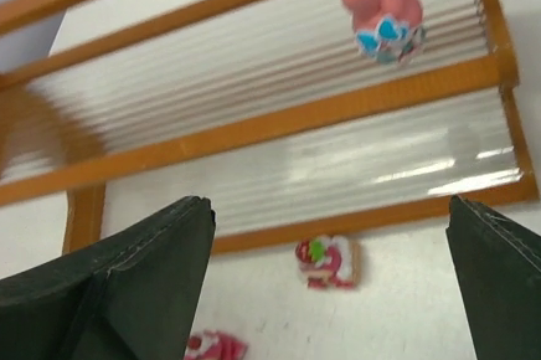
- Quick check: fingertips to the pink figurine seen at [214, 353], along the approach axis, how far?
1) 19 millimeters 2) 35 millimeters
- 2
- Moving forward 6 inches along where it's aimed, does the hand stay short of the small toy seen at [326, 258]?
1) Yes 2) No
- 2
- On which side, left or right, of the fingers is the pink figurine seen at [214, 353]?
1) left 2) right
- 1
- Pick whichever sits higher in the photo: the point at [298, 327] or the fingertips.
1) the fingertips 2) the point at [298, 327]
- 1
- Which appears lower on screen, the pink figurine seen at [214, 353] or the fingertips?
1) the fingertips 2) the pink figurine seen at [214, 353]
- 2
